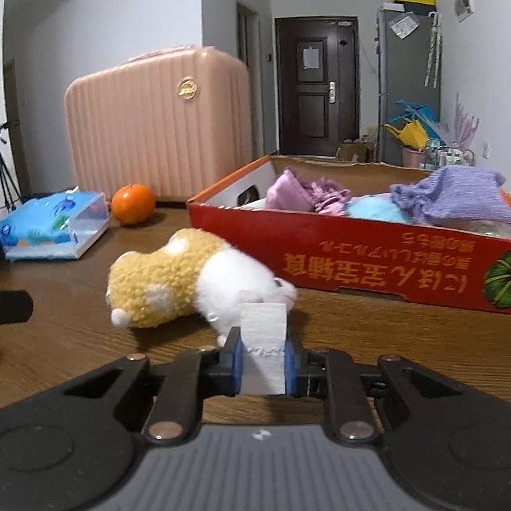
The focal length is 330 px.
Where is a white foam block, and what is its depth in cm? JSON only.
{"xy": [262, 322], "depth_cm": 12.9}
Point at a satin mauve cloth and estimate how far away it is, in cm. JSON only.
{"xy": [323, 196], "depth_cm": 26.7}
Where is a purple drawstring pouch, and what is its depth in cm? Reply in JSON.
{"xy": [457, 192], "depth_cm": 25.6}
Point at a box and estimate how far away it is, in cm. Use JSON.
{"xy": [425, 265], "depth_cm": 23.2}
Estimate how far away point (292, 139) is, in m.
4.573
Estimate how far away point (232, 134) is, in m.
0.449
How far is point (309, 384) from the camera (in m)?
0.095
